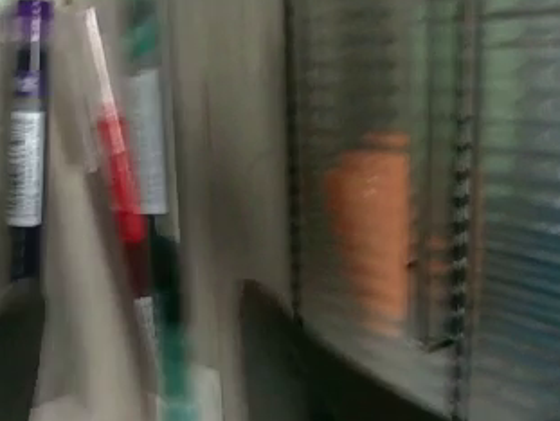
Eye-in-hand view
Depth reading at the spot at pixel (29,198)? No need to be exact. Say it as you would aloud. Answer: Eighteen centimetres
Given the spot at pixel (292,236) and the spot at pixel (287,355), return the one closer to the camera. Answer: The spot at pixel (287,355)
What distance separates the spot at pixel (505,252) from the camera? No need to be exact. Say it as you would aloud. Answer: Fourteen centimetres
What distance is the spot at pixel (343,340) from the camera at? No need to be exact. Say it as you would aloud. Answer: Eighteen centimetres
If I'm looking through this camera, how far away is the spot at pixel (407,339)? No need to be exact. Say it as you would aloud. Answer: Sixteen centimetres
Say the depth of the spot at pixel (310,44). No need to be exact. Say it as you would aloud. Answer: Seventeen centimetres
How far apart are the spot at pixel (343,340) and the spot at pixel (29,198) in real space, point to point? No need to be exact. Say it as you would aloud. Answer: Nine centimetres
